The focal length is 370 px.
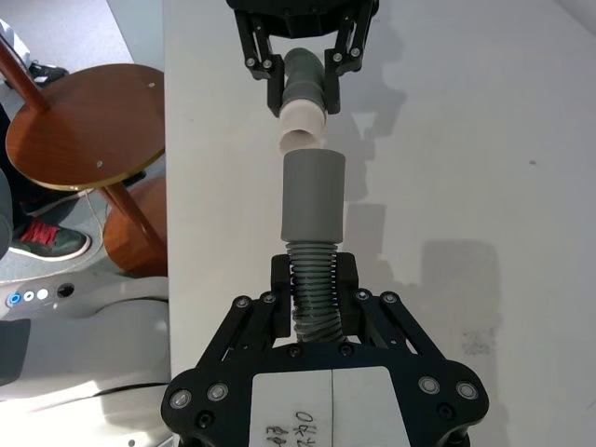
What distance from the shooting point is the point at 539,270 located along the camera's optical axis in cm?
24.2

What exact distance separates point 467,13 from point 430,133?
0.185 metres

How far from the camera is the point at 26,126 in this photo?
2.173ft

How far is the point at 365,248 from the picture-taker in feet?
0.877

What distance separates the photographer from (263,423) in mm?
94

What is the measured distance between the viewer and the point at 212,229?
28.4cm

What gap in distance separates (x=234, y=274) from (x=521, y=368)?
0.620 ft

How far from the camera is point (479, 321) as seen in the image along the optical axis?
0.228 metres

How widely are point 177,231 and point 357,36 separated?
189 mm

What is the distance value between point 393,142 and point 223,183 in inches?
5.87

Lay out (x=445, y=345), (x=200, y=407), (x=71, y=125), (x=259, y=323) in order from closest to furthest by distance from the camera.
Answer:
(x=200, y=407) → (x=259, y=323) → (x=445, y=345) → (x=71, y=125)

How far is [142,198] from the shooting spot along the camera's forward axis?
36.84 inches

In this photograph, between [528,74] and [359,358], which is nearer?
[359,358]

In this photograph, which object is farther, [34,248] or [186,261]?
[34,248]

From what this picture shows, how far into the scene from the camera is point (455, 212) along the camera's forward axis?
0.895 ft

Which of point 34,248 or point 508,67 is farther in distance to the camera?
point 34,248

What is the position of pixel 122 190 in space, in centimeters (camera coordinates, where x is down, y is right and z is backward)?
(-5.9, -32.1, -65.9)

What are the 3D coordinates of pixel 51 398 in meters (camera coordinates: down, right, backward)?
(0.250, -0.355, -0.518)

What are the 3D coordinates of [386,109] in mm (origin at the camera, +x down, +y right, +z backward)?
(-104, 80, -334)

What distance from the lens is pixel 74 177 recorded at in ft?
1.900

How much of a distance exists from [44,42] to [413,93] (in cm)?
167.1

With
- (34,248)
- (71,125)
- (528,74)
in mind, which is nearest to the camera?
(528,74)

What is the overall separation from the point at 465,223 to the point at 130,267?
76.4 centimetres
